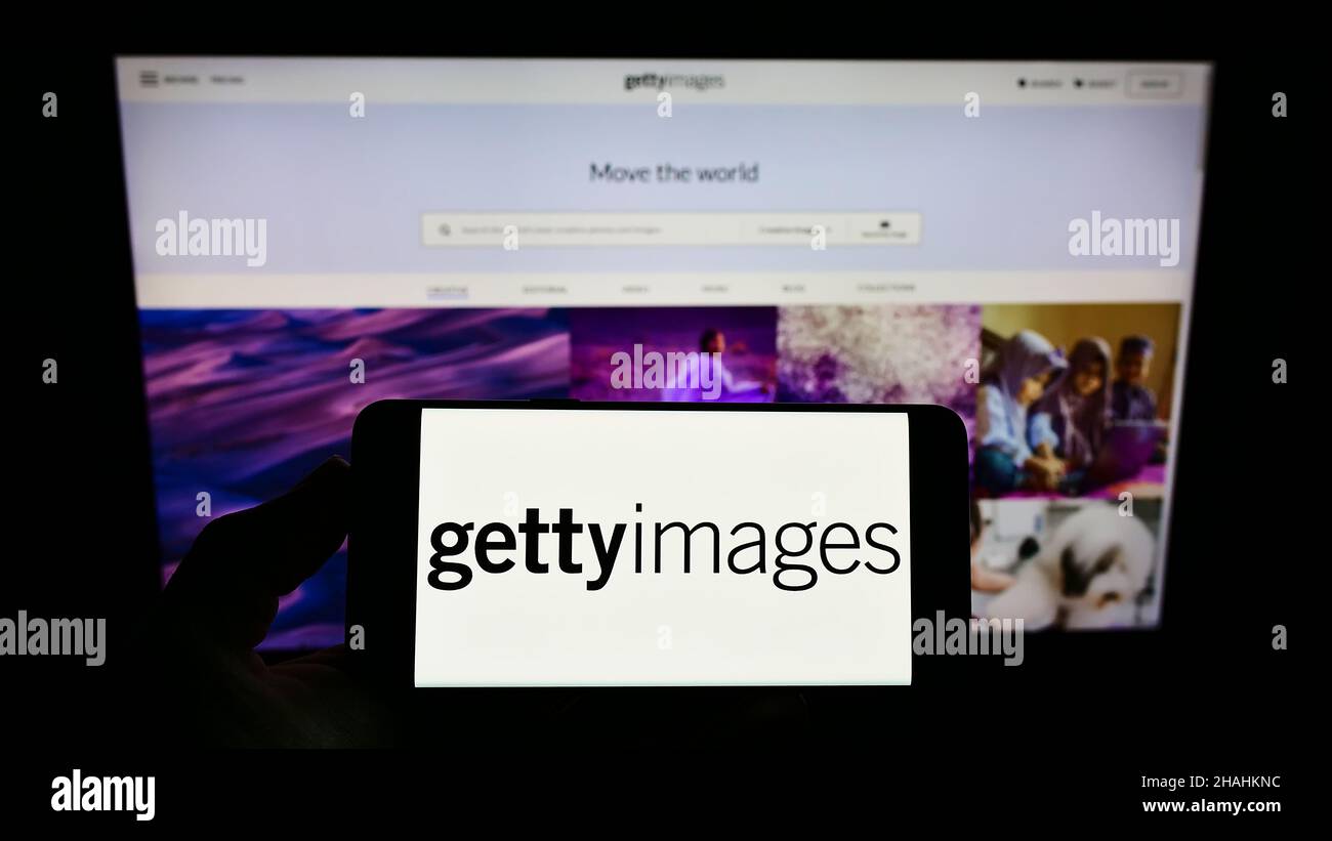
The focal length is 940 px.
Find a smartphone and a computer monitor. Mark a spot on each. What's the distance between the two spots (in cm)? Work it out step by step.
Smartphone: pixel (651, 539), depth ≈ 23.8 cm
Computer monitor: pixel (669, 257), depth ≈ 38.9 cm
Difference in the image plane ≈ 9.8 cm
Depth difference = 38.9 − 23.8 = 15.1 cm
Distance = √(difference in the image plane² + depth difference²) = √(9.8² + 15.1²) = 18.0 cm
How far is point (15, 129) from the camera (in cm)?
38.3
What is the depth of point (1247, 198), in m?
0.409
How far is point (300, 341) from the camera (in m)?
0.384
